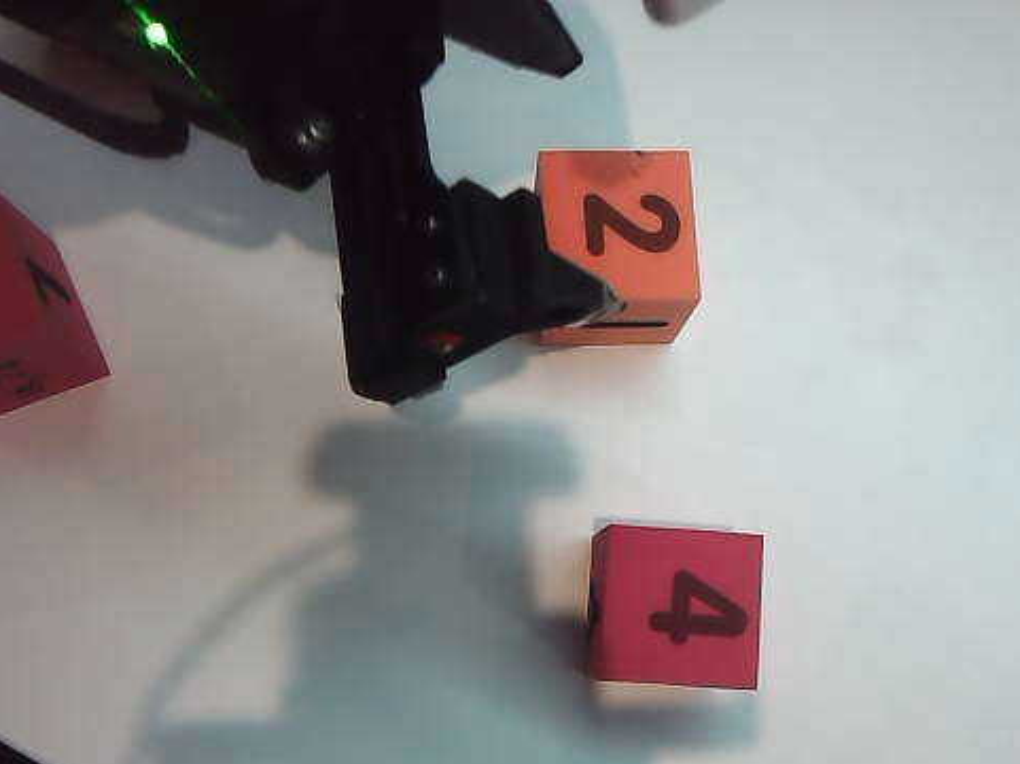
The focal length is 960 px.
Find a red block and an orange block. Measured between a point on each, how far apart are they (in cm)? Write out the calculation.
Red block: pixel (675, 593), depth ≈ 30.5 cm
Orange block: pixel (620, 206), depth ≈ 31.6 cm
Offset in the image plane ≈ 12.7 cm
Depth offset = 31.6 - 30.5 = 1.1 cm
Distance = √(offset in the image plane² + depth offset²) = √(12.7² + 1.1²) = 12.7 cm
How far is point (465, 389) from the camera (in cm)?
35.1
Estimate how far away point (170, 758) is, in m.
0.319
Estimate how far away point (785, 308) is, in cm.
37.7
